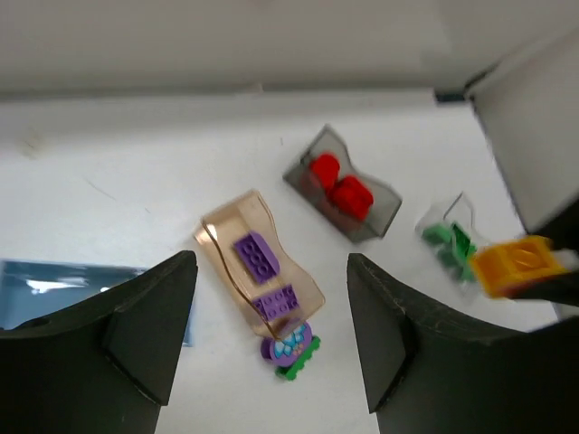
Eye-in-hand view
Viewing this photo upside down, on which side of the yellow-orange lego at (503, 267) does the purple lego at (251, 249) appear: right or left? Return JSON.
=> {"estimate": "right"}
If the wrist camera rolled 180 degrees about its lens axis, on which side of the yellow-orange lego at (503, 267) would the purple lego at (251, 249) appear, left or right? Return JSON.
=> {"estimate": "right"}
